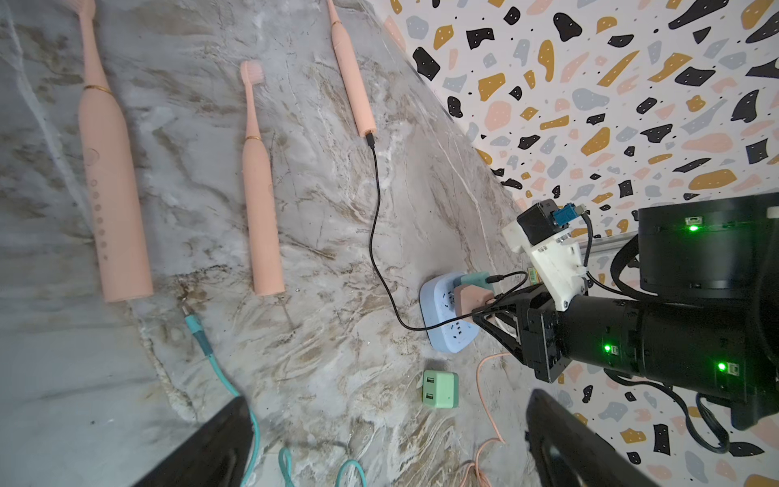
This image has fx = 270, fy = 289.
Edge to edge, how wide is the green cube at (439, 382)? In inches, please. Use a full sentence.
The physical width of the green cube at (439, 382) comes out to 1.9 in.
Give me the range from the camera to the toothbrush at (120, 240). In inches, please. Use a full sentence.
The distance from the camera to the toothbrush at (120, 240) is 6.9 in.
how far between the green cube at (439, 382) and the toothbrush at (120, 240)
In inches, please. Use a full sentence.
From the green cube at (439, 382) to the toothbrush at (120, 240) it is 13.2 in.
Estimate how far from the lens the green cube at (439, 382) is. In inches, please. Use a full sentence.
In this image, the depth of the green cube at (439, 382) is roughly 13.6 in.
